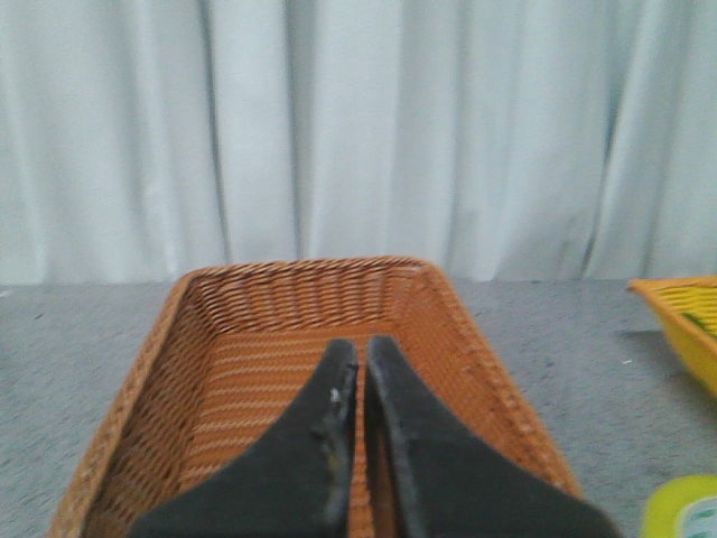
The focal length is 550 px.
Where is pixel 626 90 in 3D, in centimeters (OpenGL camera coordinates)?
(28.5, 16.7, -59.4)

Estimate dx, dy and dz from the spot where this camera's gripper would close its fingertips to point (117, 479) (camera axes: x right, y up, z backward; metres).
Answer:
(-0.123, -0.086, -0.169)

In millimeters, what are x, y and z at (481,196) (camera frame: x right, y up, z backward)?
(144, 59, -653)

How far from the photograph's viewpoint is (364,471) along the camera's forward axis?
0.100 metres

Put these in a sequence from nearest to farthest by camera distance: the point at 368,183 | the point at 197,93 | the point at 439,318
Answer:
the point at 439,318 → the point at 197,93 → the point at 368,183

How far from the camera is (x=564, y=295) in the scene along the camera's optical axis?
63.1cm

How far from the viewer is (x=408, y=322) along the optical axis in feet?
1.662

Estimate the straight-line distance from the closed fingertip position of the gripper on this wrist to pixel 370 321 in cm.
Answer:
42.0

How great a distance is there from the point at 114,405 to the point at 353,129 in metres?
0.377

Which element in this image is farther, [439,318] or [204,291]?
[204,291]

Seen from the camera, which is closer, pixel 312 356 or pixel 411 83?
pixel 312 356

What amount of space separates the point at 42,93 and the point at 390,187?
0.375m

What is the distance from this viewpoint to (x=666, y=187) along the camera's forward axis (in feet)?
2.179

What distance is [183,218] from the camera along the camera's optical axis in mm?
619

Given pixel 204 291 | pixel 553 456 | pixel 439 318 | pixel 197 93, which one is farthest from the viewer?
pixel 197 93

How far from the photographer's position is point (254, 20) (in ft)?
1.809

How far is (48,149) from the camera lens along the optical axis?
59.4cm

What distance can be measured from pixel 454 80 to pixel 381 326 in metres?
0.278

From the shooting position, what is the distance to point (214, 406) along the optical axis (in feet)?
1.338

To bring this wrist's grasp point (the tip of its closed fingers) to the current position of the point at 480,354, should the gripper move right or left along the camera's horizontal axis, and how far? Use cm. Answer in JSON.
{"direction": "right", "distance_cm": 8.3}

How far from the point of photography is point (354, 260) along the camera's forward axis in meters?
0.535

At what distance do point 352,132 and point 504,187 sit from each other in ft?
0.606

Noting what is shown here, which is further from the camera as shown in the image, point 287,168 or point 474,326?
point 287,168

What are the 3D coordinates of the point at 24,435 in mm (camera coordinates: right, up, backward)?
(-239, -134, -397)

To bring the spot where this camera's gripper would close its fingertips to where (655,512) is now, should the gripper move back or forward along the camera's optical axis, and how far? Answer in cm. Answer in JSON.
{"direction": "forward", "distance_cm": 16.0}

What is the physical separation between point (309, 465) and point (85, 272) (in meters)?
0.662

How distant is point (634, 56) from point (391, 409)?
0.617m
